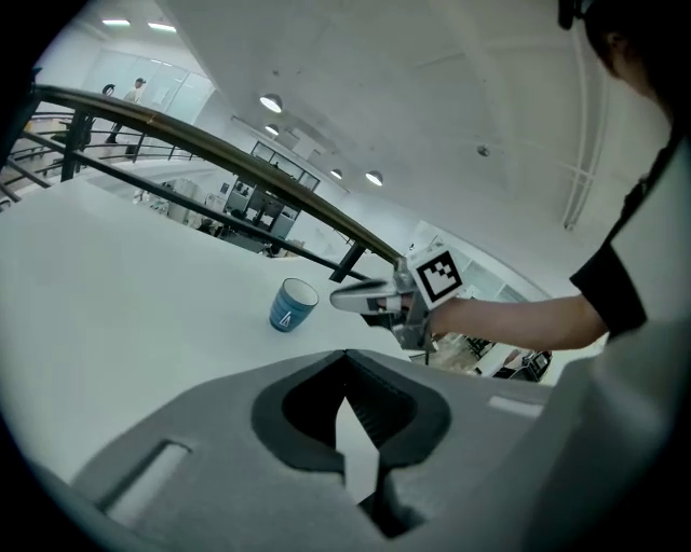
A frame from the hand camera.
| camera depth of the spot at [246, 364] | 8 in |
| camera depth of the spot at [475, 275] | 169 in |
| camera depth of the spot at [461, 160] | 103 in |
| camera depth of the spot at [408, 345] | 9 in |
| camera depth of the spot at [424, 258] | 8 in |
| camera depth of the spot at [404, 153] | 140 in |
